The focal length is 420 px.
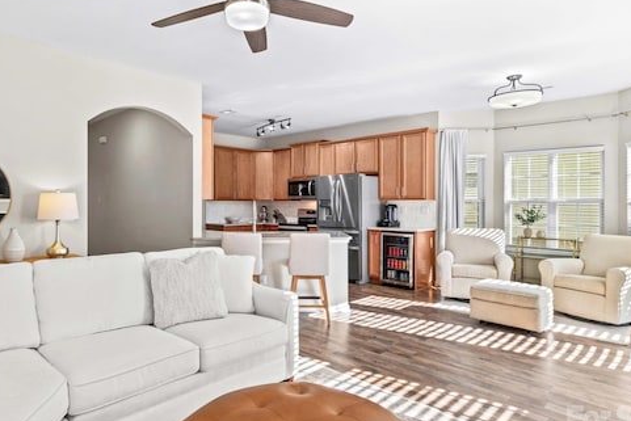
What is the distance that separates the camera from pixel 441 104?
622cm

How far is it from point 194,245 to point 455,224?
391cm

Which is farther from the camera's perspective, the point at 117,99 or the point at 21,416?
the point at 117,99

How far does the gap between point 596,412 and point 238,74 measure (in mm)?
4150

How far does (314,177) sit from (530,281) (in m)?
3.84

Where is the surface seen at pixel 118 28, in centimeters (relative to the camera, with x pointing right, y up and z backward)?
(-158, 147, -327)

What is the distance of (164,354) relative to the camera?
2.22m

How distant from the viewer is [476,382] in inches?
125

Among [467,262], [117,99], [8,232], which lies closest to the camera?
[8,232]

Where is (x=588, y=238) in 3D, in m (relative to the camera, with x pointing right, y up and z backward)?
(3.30, -0.33, -5.47)

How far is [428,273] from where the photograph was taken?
21.8ft

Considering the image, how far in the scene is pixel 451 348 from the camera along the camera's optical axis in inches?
153

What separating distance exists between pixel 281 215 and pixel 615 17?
6313 millimetres

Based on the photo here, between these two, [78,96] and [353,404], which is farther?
[78,96]

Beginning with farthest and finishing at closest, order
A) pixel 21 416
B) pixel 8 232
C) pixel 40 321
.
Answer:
pixel 8 232 → pixel 40 321 → pixel 21 416

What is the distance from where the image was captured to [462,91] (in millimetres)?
5470

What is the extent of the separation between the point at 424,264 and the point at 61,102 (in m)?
5.22

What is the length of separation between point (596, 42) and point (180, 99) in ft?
13.4

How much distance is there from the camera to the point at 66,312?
2381 millimetres

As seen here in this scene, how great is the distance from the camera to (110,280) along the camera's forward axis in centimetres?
262

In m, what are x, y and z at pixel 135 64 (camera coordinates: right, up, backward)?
(-1.83, 1.48, -4.15)

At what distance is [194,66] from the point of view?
4245 mm
